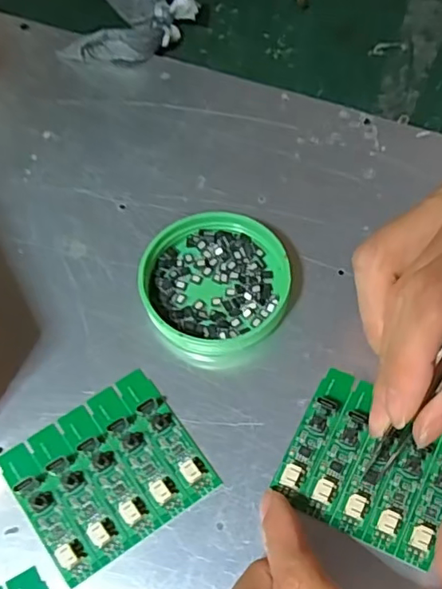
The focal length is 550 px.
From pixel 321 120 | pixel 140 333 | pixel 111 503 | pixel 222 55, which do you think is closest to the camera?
pixel 111 503

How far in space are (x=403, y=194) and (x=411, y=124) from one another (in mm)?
44

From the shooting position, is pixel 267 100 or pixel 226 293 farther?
pixel 267 100

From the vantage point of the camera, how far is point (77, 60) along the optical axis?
335mm

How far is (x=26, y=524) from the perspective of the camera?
212mm

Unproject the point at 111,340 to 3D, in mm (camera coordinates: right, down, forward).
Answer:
(-47, 23, 251)

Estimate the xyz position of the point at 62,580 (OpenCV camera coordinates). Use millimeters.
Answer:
(-60, 110, 199)

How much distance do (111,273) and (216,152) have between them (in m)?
0.082

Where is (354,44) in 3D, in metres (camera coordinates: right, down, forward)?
(0.076, -0.132, 0.340)

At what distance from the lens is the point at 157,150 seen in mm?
303

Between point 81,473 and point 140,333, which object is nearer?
point 81,473

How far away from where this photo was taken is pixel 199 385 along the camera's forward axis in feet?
0.777

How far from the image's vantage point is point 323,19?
0.351m

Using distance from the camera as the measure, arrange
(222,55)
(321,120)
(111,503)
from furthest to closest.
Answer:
(222,55) > (321,120) > (111,503)

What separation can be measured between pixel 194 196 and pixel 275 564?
180 mm

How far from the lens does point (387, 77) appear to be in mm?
325

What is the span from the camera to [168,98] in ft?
1.054

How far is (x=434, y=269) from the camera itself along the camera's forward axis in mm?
169

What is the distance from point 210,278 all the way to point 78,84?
0.138m

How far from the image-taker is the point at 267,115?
0.311 m

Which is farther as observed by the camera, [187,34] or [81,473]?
[187,34]

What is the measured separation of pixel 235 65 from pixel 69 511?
24.8 centimetres

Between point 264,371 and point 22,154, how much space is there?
16.5 centimetres
